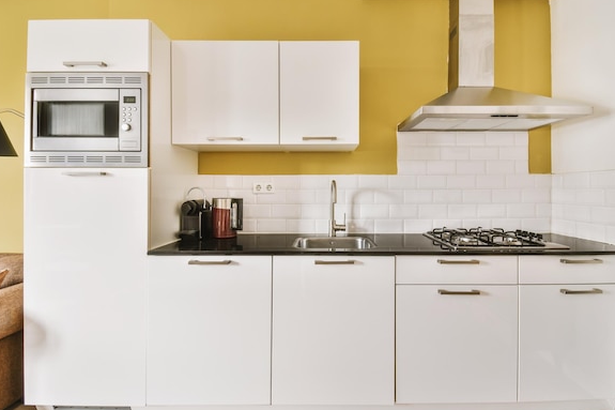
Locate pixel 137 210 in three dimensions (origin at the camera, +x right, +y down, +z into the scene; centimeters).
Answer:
(-90, 3, 201)

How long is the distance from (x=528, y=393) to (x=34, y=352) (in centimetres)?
263

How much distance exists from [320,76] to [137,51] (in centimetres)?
103

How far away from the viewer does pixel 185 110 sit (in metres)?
2.31

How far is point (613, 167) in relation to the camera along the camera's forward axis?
7.23 feet

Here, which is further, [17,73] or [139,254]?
[17,73]

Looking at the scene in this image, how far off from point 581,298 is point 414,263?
0.90m

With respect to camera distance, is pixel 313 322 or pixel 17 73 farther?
pixel 17 73

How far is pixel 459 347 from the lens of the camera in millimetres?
2015

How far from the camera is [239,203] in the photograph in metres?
2.56

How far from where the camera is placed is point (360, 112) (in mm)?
2709

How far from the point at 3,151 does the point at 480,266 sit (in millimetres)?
2893

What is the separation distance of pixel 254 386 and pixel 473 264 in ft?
4.35

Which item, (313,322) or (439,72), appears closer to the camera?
(313,322)

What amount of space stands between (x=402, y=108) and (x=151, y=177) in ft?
5.70

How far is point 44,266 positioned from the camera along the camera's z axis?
6.60ft

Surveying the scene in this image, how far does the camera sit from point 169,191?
2.29 metres

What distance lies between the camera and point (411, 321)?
202cm

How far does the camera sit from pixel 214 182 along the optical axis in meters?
2.70

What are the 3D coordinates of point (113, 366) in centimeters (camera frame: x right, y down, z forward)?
(-103, 86, 202)

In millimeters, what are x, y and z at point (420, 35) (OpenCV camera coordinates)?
(801, -1196, 2694)
